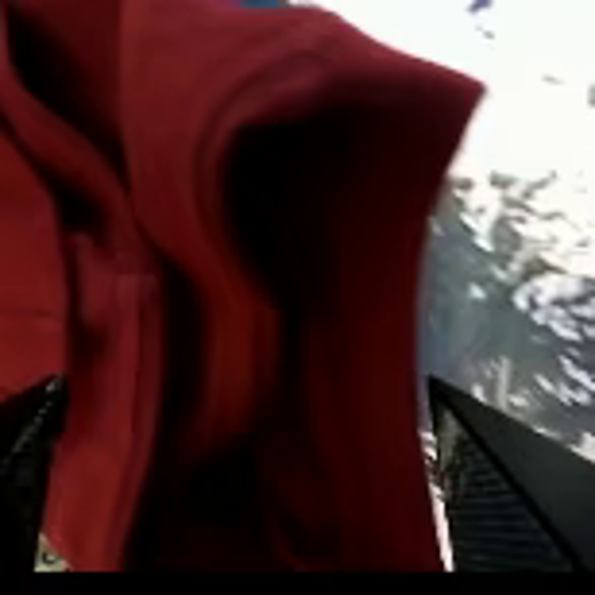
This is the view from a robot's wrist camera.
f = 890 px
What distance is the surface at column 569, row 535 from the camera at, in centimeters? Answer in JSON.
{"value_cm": 11.4}
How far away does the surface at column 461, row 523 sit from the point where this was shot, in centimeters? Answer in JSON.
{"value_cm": 15.2}
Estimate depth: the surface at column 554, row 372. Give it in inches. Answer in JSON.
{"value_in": 6.6}
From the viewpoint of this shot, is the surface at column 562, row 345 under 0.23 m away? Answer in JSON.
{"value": true}
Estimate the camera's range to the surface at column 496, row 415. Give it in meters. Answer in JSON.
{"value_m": 0.149}
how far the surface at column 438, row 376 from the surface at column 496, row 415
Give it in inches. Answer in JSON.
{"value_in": 1.3}
